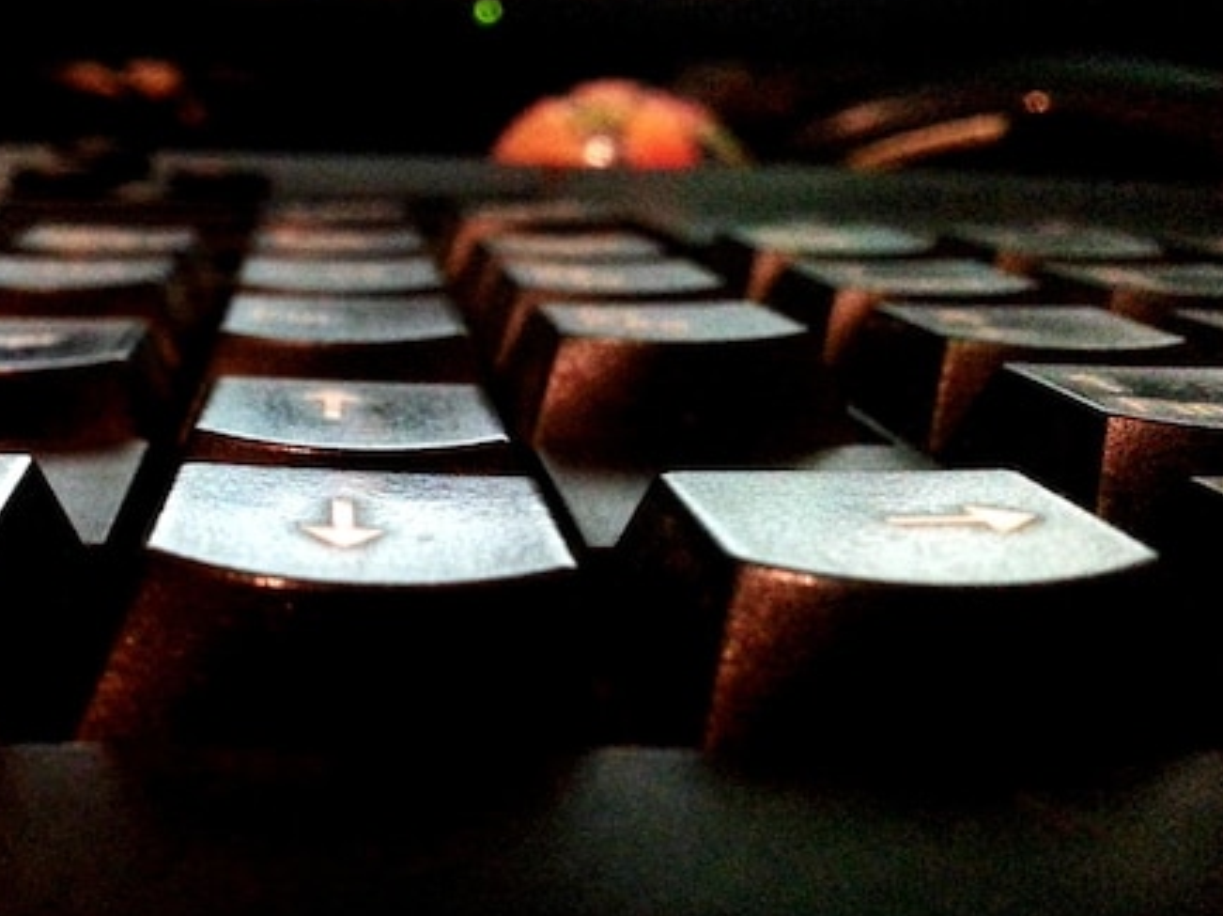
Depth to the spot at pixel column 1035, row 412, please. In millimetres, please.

The camera is 88 mm from the spot at pixel column 1035, row 412.

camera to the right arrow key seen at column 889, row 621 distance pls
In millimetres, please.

Somewhere near 66 mm.

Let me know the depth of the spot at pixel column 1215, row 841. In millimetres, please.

64 mm.

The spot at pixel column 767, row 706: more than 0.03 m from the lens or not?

Yes.

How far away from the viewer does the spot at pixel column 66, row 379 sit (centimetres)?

Maybe 9.6 cm.

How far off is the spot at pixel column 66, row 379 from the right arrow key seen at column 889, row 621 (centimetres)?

It comes to 4.4 cm.

